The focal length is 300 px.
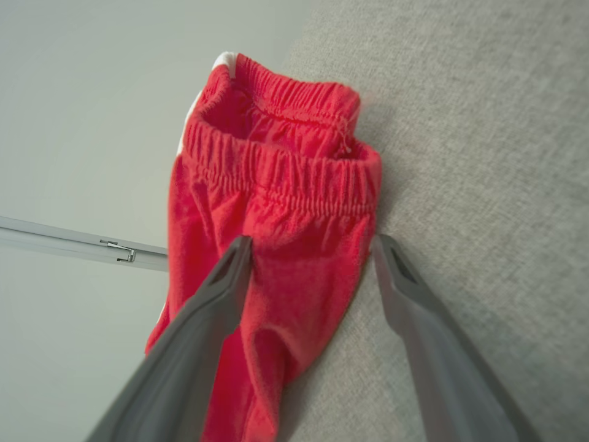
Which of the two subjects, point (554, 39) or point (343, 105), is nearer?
point (554, 39)

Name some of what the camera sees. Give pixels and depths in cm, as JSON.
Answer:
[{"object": "waistband", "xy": [284, 178], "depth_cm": 10.1}]

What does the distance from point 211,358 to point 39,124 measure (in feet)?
2.081

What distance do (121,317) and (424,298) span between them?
2.900 feet

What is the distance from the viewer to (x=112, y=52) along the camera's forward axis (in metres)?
0.487

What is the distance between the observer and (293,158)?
9.9 centimetres

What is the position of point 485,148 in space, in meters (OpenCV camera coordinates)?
(0.053, -0.020, 0.082)

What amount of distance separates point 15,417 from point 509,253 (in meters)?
1.301

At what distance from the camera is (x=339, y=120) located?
0.362ft

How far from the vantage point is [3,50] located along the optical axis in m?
0.444

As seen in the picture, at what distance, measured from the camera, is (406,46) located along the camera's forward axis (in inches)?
4.66

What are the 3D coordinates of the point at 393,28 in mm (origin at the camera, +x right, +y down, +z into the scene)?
(43, -84, 129)

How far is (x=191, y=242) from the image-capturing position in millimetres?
118

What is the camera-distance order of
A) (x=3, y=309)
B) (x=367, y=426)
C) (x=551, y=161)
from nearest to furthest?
1. (x=551, y=161)
2. (x=367, y=426)
3. (x=3, y=309)

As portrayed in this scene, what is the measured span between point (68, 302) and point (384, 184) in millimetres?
850

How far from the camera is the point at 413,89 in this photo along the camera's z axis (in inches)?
4.31

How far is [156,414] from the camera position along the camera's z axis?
55 millimetres

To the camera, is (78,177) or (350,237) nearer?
(350,237)
